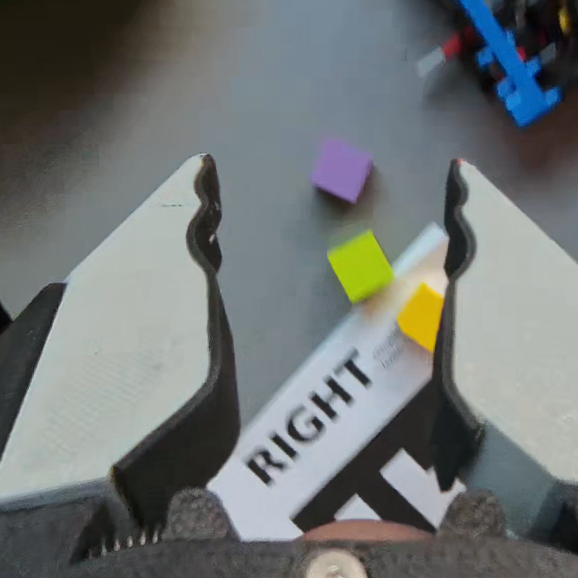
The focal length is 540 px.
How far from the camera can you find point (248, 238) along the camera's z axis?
0.993 feet

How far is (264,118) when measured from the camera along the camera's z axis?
0.288 m

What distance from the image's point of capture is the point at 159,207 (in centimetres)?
11.3

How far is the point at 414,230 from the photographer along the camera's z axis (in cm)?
29.0

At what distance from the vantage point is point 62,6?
289mm

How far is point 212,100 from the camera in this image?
0.289 m

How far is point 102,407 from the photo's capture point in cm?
7.6

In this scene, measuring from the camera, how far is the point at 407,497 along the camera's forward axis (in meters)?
0.320
